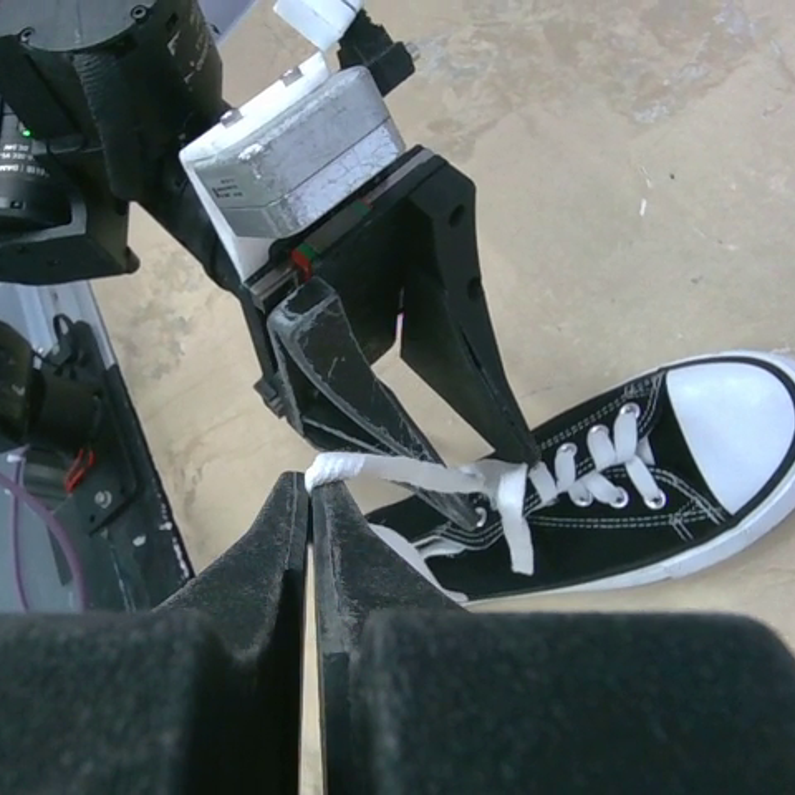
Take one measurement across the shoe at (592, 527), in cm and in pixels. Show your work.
Physical span ≈ 8.5 cm
Endpoints: (563, 414), (608, 589)
Apparent span = √((608 − 563)² + (589 − 414)²) = 181 px
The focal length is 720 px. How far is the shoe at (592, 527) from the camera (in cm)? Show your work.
Distance from the camera = focal length × physical span ÷ apparent span = 720 × 8.5 ÷ 181 = 33.8 cm
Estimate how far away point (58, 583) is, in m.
0.603
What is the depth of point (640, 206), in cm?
39.0
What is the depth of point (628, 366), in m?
0.374
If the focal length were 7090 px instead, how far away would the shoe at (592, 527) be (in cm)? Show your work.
Distance from the camera = focal length × physical span ÷ apparent span = 7090 × 8.5 ÷ 181 = 333.0 cm
